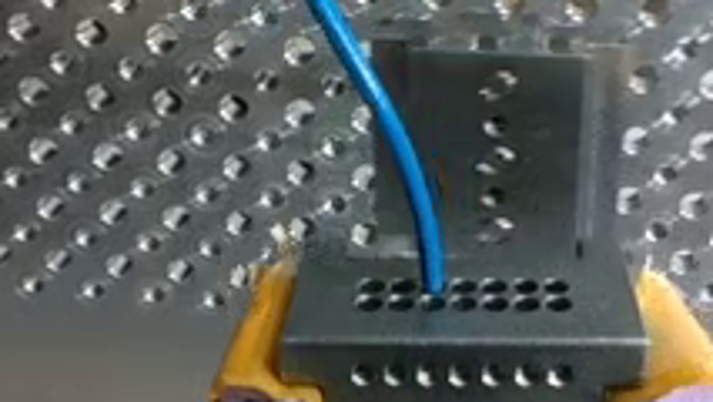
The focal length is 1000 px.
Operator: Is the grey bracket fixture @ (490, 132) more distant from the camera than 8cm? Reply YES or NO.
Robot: YES.
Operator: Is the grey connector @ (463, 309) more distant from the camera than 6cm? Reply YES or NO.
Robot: YES.
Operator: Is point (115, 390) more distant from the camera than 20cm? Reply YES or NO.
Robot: YES.
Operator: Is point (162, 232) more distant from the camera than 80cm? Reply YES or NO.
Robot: NO.
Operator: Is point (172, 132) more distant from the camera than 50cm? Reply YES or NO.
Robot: NO.
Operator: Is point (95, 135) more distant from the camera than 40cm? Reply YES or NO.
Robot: NO.
